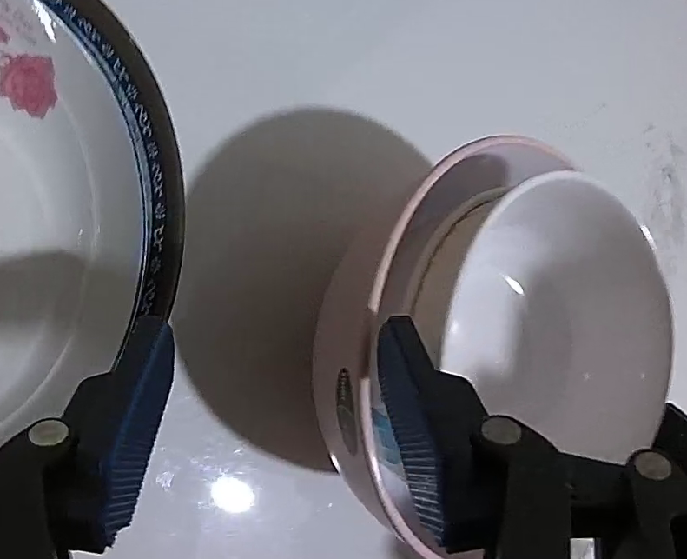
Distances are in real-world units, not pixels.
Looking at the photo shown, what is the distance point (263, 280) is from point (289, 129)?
66 mm

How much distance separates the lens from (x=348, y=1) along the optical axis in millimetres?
245

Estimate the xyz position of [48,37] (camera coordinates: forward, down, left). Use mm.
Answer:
(135, -73, 91)

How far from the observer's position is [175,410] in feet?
0.611

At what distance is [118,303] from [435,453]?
0.108 meters

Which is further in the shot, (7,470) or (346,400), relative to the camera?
(346,400)

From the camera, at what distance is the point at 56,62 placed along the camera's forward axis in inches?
5.45

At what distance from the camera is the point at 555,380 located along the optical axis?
200 millimetres

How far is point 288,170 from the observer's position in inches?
8.58

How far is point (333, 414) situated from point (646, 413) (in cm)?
12.0

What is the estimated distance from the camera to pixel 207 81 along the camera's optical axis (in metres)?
0.202

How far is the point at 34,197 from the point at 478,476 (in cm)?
15.3

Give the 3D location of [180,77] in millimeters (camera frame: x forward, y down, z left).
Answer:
(195, -80, 65)

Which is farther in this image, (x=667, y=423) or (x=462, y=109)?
(x=462, y=109)

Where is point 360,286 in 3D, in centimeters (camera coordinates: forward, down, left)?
(14.4, 0.2, -0.4)

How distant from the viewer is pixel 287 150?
0.219 m

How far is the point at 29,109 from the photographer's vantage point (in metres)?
0.144

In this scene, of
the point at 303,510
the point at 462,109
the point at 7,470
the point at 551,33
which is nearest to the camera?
the point at 7,470

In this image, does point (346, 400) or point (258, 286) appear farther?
point (258, 286)

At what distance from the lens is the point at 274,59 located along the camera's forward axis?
21.9cm

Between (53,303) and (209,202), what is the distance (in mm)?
72

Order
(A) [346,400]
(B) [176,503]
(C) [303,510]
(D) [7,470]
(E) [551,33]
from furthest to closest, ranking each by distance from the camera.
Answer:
1. (E) [551,33]
2. (C) [303,510]
3. (B) [176,503]
4. (A) [346,400]
5. (D) [7,470]

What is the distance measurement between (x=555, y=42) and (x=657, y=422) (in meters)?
0.287
